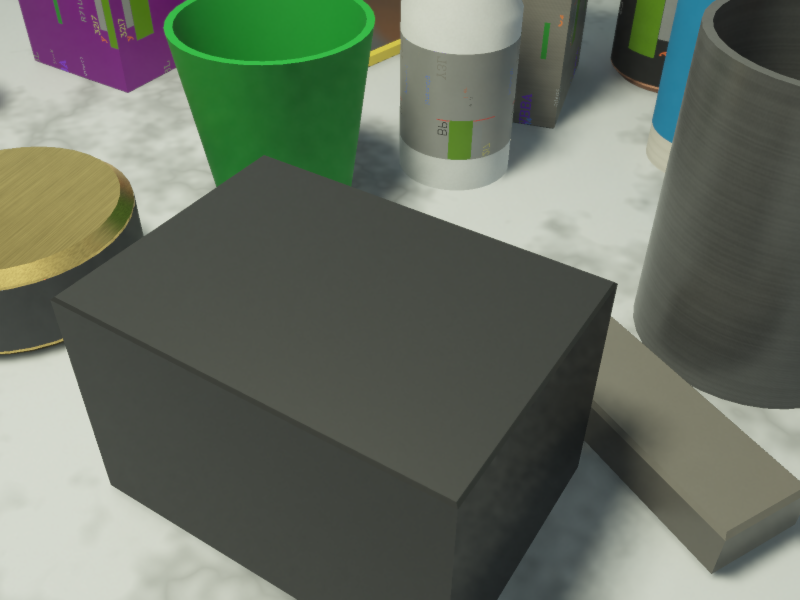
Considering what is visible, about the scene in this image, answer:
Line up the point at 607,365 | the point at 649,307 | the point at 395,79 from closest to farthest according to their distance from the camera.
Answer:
the point at 607,365 < the point at 649,307 < the point at 395,79

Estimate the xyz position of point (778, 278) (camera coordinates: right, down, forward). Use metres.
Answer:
(0.107, -0.006, 0.245)

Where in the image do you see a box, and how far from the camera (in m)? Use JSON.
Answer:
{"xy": [339, 385], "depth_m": 0.183}

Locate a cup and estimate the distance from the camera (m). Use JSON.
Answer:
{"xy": [274, 95], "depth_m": 0.297}

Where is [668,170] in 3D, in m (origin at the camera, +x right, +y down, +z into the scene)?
(0.083, -0.040, 0.270)

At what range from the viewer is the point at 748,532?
0.224 meters

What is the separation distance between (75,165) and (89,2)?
0.136m

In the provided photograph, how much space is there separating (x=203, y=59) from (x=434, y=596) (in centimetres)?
19.4

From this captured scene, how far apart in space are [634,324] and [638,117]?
0.508 feet

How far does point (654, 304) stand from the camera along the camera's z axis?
286 millimetres

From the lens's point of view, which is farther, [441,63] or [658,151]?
[658,151]

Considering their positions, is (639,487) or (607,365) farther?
(607,365)

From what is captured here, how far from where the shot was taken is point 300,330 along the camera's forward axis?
197 mm

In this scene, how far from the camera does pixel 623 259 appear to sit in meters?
0.335

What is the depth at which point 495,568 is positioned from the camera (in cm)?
20.7

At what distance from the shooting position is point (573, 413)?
222mm

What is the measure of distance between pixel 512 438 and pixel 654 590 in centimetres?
8.1

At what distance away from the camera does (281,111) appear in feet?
0.992

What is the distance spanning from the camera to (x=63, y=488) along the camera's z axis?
0.819 feet
